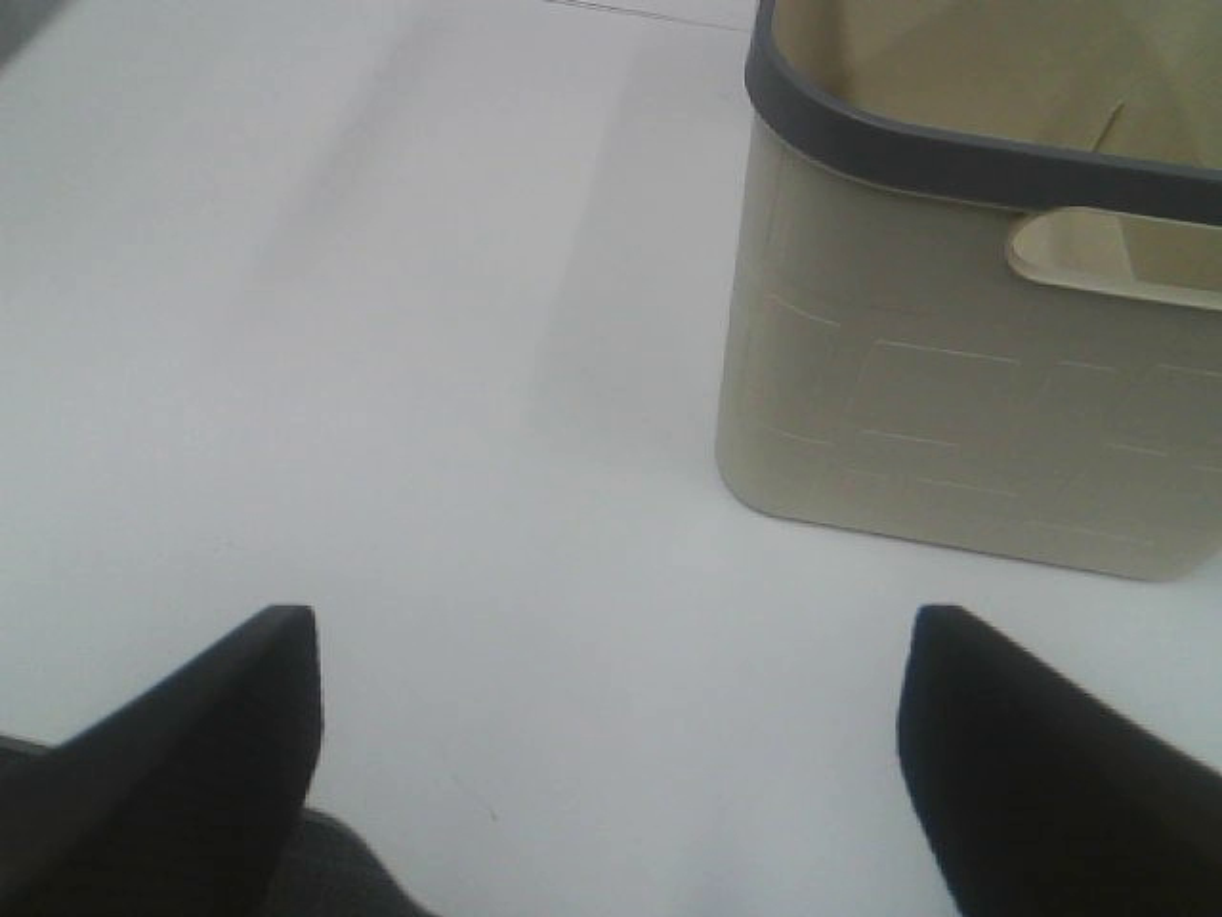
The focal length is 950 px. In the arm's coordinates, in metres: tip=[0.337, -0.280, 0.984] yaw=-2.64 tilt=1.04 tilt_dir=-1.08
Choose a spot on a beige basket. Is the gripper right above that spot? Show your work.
Beige basket: pixel (955, 423)
Going straight down, the gripper lands: below the image
Error right in the image ≈ 0.135 m
Error up in the image ≈ 0.168 m
Image right, in the arm's axes = (cos(yaw), sin(yaw)) = (cos(-2.64), sin(-2.64)) = (-0.877, -0.481)
Image up, in the arm's axes = (-sin(yaw), cos(yaw)) = (0.481, -0.877)
Move = error right × image right + error up × image up = 0.135 × (-0.877, -0.481) + 0.168 × (0.481, -0.877) = (-0.038, -0.212) m
Target = tip + move = (0.337, -0.280) + (-0.038, -0.212) = (0.299, -0.492) m
Distance to move = √((-0.038)² + (-0.212)²) = 0.215 m
Lined up (within 0.02 m)? 0.215 ≥ 0.02, so no
